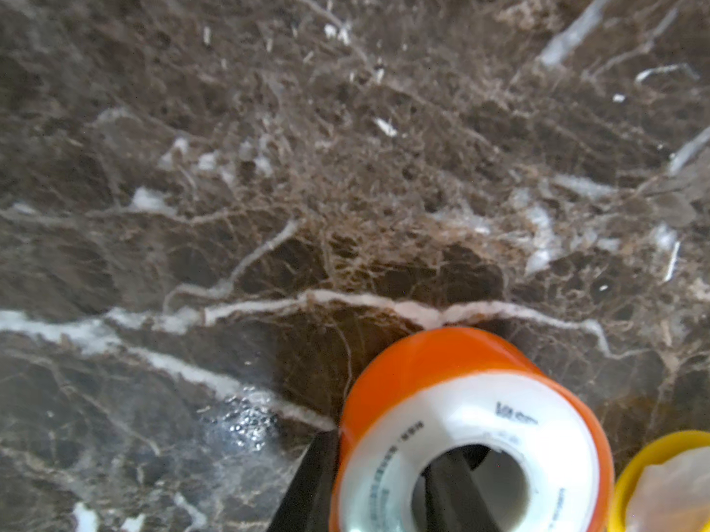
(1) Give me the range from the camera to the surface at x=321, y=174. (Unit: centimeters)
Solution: Approximately 9.6 cm
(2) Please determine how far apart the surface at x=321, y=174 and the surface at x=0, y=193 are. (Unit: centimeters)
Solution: Approximately 8.6 cm
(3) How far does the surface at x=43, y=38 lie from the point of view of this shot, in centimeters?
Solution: Approximately 9.1 cm
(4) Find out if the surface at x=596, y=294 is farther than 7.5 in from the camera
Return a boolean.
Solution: False
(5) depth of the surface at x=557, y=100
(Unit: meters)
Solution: Approximately 0.093 m
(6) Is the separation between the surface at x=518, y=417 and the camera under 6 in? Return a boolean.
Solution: True
